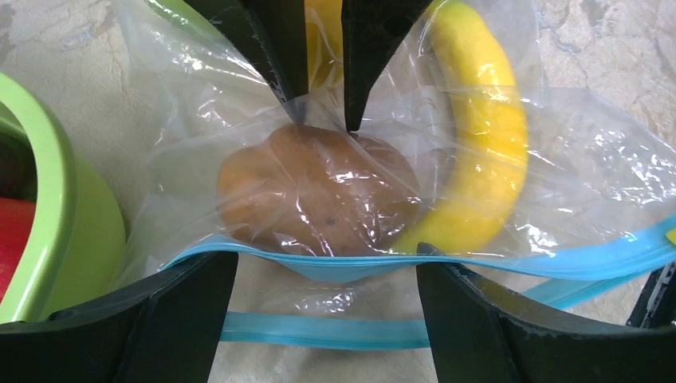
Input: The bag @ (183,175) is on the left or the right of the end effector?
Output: left
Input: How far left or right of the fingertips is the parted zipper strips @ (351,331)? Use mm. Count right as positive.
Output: 11
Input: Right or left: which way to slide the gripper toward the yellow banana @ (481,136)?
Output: right
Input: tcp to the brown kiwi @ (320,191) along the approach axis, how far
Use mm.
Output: 17
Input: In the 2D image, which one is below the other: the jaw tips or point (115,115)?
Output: the jaw tips
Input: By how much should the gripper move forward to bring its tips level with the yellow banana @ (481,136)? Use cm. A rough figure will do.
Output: 6
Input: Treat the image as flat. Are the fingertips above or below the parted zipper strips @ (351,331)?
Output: above
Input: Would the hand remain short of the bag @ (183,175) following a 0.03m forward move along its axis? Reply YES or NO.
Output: YES
